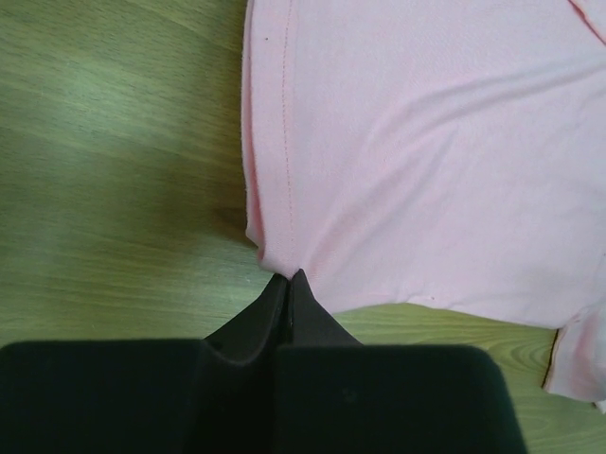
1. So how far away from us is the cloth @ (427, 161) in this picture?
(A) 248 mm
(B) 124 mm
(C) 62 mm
(A) 248 mm
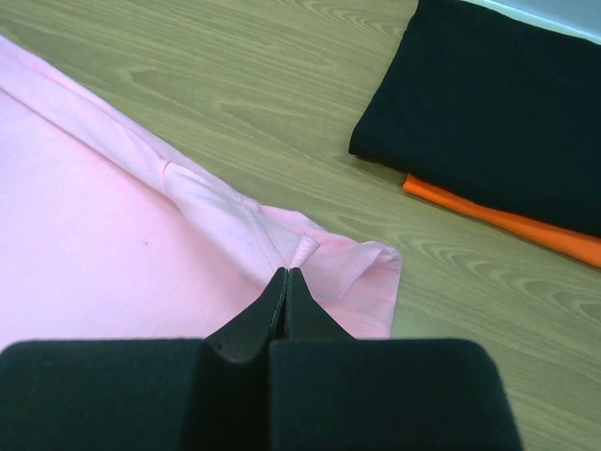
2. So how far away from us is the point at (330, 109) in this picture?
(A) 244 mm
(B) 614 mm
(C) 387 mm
(C) 387 mm
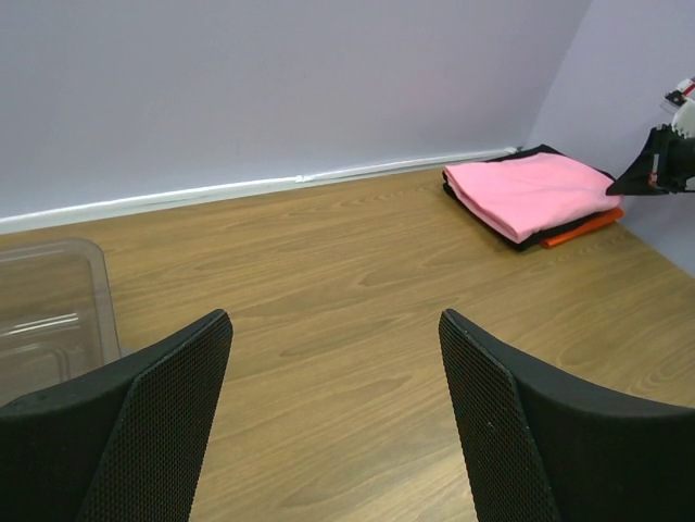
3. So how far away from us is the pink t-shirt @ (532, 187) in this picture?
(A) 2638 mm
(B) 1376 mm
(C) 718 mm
(C) 718 mm
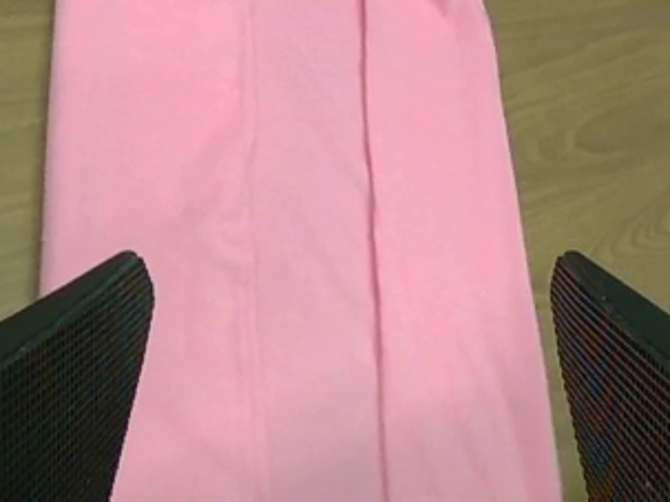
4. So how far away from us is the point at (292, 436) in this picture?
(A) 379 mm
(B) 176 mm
(A) 379 mm
